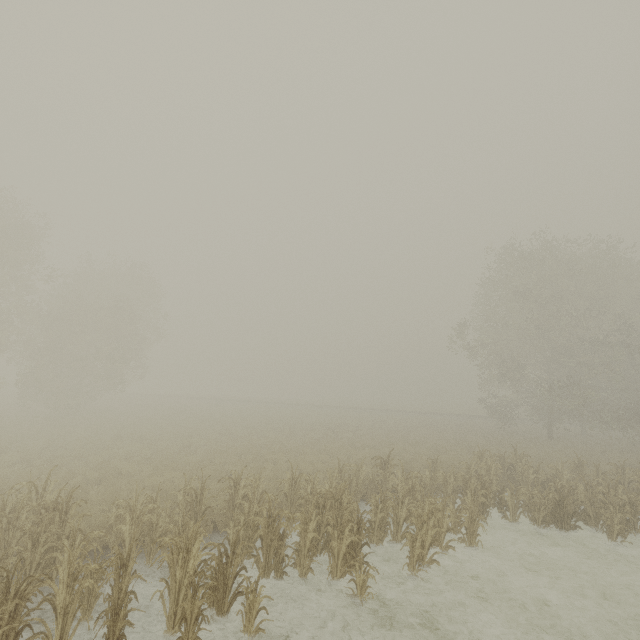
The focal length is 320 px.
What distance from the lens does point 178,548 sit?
6.16 metres

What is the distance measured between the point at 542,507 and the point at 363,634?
8358 millimetres

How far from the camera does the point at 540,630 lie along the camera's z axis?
718 centimetres

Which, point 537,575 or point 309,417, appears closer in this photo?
point 537,575

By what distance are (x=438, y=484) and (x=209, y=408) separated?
31775 mm

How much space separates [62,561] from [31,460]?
1213cm

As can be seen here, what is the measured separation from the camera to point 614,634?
23.5ft

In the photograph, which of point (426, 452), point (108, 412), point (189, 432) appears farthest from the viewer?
point (108, 412)

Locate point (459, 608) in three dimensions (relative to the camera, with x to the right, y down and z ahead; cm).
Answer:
(334, 691, 767)

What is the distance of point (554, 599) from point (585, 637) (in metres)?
1.27

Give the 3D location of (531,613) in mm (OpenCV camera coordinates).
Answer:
(5094, 7069, 7707)

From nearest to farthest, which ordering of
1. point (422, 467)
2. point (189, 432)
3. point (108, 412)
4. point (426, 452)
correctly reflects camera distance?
point (422, 467) → point (426, 452) → point (189, 432) → point (108, 412)

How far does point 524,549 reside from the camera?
10555 millimetres

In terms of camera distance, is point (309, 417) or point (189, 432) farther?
point (309, 417)

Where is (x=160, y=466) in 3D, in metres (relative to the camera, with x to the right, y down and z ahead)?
(-6.92, 6.36, 13.89)

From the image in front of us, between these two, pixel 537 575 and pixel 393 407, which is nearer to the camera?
pixel 537 575

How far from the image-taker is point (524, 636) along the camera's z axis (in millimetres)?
6984

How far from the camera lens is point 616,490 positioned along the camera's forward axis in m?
11.7

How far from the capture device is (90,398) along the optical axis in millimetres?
31938

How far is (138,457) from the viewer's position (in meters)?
16.1

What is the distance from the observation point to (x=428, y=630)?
6914mm

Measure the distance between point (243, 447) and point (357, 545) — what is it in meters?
11.9
